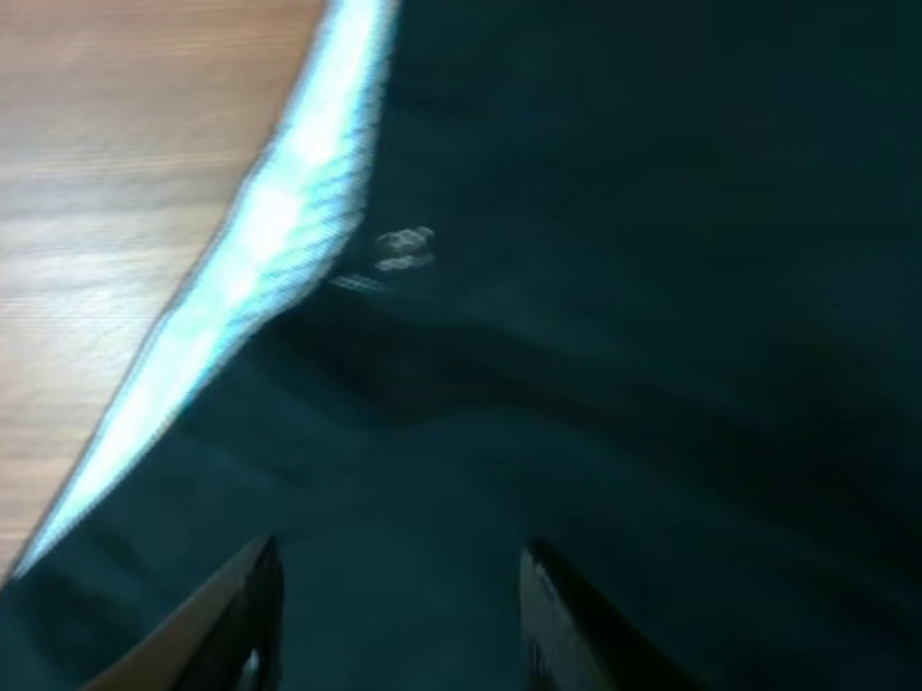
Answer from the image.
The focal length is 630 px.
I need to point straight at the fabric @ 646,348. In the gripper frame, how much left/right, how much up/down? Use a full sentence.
Aligning the claw with the fabric @ 646,348 in gripper coordinates takes 8.9 cm to the right and 2.9 cm down.
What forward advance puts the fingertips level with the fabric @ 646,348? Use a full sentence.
Counting only the direction the gripper points, the fabric @ 646,348 is ahead of the jaw tips by 13.5 cm.
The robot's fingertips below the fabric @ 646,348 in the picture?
Yes.
